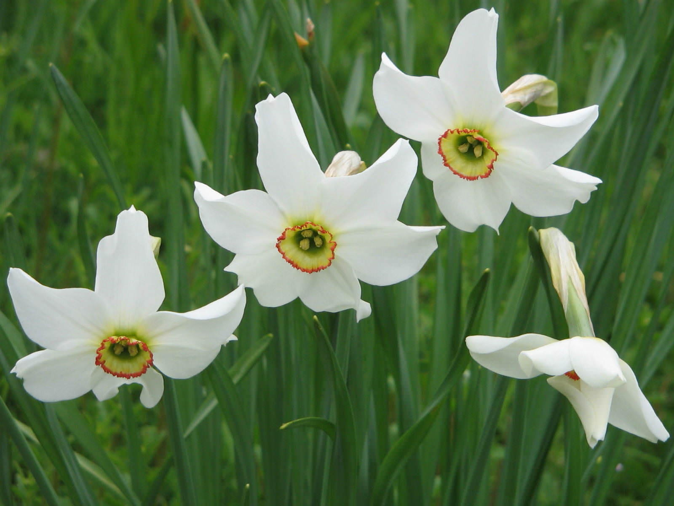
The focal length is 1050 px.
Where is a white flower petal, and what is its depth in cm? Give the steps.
Pixel: (129, 271)
Opposite edges: (127, 211), (130, 328)
Apparent span = √((130 - 127)² + (328 - 211)²) = 117 px
Physical span ≈ 2.9 cm
Depth = focal length × physical span / apparent span = 1050 × 2.9 / 117 = 26.0 cm
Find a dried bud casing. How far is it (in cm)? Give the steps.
Pixel: (567, 281)
Opposite edges: (551, 228), (586, 336)
Apparent span = √((586 - 551)² + (336 - 228)²) = 114 px
Physical span ≈ 2.9 cm
Depth = focal length × physical span / apparent span = 1050 × 2.9 / 114 = 26.7 cm
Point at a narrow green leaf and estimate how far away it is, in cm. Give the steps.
Pixel: (88, 131)
Opposite edges: (50, 63), (126, 208)
Apparent span = √((126 - 50)² + (208 - 63)²) = 164 px
Physical span ≈ 5.1 cm
Depth = focal length × physical span / apparent span = 1050 × 5.1 / 164 = 32.7 cm
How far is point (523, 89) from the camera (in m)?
0.301
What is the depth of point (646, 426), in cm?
26.4
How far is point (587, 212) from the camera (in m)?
0.385
